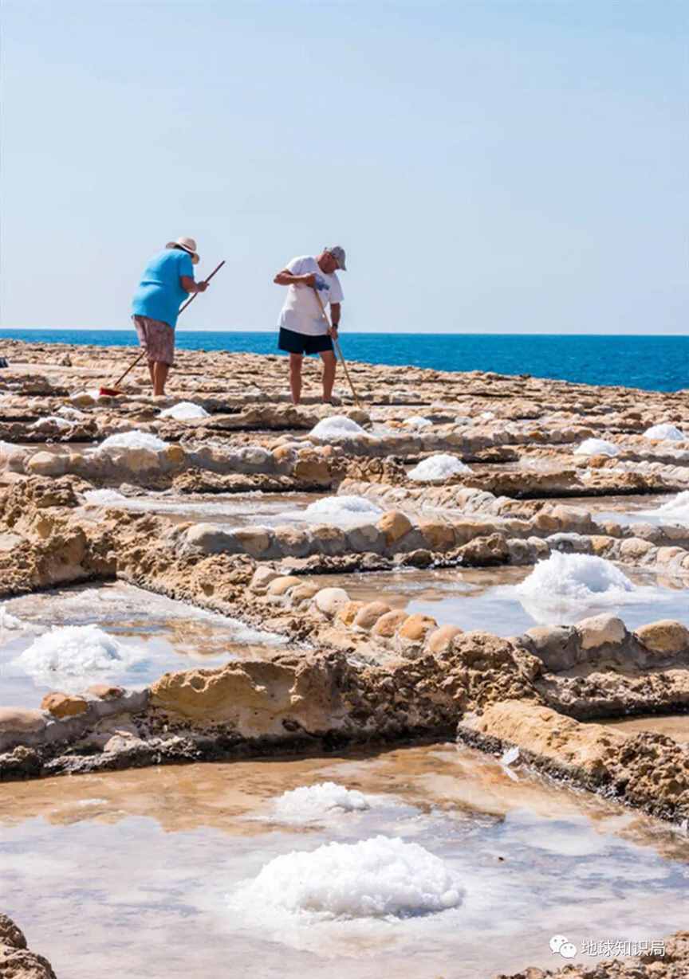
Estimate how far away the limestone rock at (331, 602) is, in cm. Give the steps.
Endpoints: (319, 612), (343, 589)
Actual size ≈ 11.1 cm
Size in the image = √((343 - 319)² + (612 - 589)²) = 33 px
Focal length ≈ 1610 px
Depth = focal length · actual size / size in the image = 1610 · 11.1 / 33 = 541.5 cm
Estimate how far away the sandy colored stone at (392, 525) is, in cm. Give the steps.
Endpoints: (385, 512), (401, 540)
Actual size ≈ 14.0 cm
Size in the image = √((401 - 385)² + (540 - 512)²) = 32 px
Depth = focal length · actual size / size in the image = 1610 · 14.0 / 32 = 704.4 cm
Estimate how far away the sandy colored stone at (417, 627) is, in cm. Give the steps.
Endpoints: (398, 627), (436, 627)
Actual size ≈ 11.3 cm
Size in the image = 436 - 398 = 38 px
Depth = focal length · actual size / size in the image = 1610 · 11.3 / 38 = 478.8 cm
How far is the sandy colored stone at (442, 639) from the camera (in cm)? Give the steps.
Endpoints: (427, 652), (454, 626)
Actual size ≈ 10.6 cm
Size in the image = √((454 - 427)² + (652 - 626)²) = 37 px
Depth = focal length · actual size / size in the image = 1610 · 10.6 / 37 = 461.2 cm
